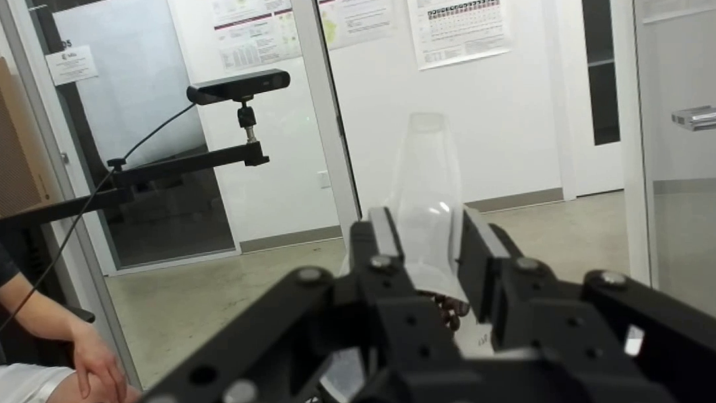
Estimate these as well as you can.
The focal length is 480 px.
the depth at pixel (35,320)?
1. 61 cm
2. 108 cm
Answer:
2. 108 cm
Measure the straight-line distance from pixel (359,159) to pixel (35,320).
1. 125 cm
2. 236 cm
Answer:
2. 236 cm
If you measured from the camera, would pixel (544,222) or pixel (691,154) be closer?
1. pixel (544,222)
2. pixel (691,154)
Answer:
2. pixel (691,154)
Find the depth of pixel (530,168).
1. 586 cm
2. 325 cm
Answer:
2. 325 cm
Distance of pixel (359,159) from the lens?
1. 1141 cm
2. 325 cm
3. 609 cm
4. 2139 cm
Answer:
2. 325 cm
